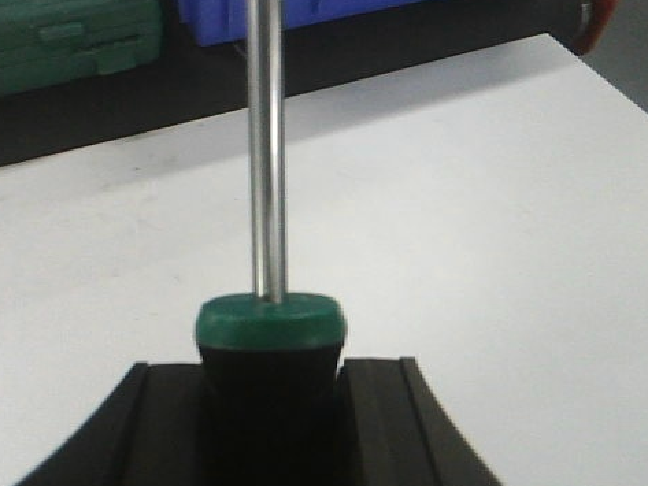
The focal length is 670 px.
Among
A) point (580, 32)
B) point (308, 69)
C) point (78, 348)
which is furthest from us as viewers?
point (580, 32)

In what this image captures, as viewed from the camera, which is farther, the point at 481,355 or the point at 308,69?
the point at 308,69

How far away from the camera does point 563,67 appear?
2.626ft

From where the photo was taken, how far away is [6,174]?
580 mm

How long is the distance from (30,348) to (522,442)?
35.5cm

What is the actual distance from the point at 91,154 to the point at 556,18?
0.579 m

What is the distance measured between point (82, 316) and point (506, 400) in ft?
1.047

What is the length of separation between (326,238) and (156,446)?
1.655 feet

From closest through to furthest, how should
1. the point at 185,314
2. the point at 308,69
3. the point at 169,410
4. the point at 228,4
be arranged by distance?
the point at 169,410 < the point at 185,314 < the point at 228,4 < the point at 308,69

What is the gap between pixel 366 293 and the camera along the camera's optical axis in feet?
1.816

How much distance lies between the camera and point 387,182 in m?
0.641

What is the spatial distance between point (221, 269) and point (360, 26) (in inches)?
13.71

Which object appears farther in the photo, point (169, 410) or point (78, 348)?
point (78, 348)

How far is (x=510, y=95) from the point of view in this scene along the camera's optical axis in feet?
2.473

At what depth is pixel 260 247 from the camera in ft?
0.372

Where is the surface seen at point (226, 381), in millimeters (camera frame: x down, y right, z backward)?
(21, -15, -101)

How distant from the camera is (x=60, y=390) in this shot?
1.516 feet

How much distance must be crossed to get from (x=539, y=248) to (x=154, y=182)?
346 millimetres

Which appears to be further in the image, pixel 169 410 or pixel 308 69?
pixel 308 69

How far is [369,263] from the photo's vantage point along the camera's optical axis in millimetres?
575

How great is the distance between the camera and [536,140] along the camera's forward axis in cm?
71.0

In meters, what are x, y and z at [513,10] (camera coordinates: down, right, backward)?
(-0.275, 0.222, -0.820)

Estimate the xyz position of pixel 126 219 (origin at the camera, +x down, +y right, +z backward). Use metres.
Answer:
(-0.020, -0.169, -0.568)
